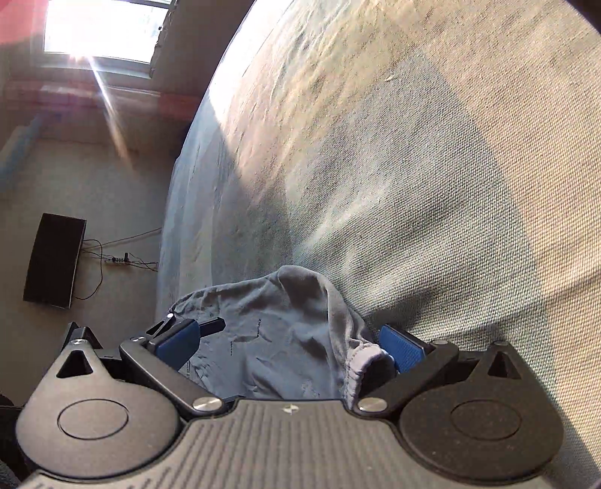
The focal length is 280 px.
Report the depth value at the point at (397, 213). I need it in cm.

14.3

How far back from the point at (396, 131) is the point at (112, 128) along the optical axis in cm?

199.4

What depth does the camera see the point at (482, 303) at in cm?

9.6

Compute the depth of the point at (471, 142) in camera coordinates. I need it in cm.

10.5

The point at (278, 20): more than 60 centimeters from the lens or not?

Nope.

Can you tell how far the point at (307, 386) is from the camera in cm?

18.9

